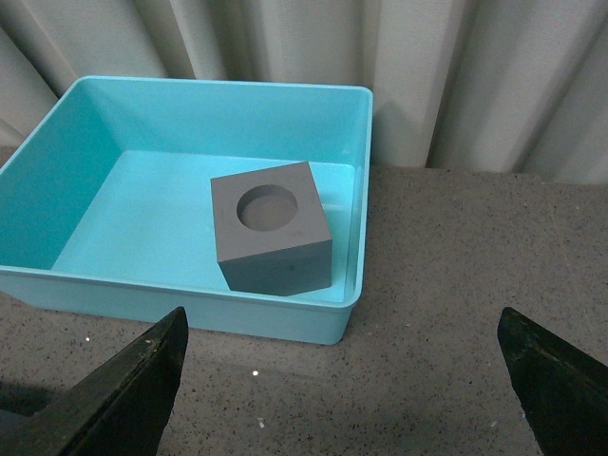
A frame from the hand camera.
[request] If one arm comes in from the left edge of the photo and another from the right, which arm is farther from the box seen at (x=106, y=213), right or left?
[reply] right
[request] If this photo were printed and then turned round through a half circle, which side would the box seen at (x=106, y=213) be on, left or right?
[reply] right
